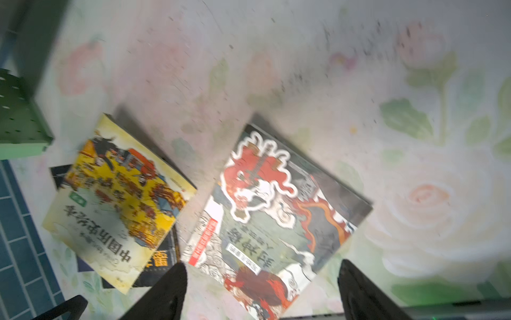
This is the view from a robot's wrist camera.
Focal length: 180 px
In the direction the gripper is pointing, how far off is the beast book at (x=276, y=207)? approximately 0.129 m
Is the beast book at (x=276, y=207) on the gripper's right or left side? right
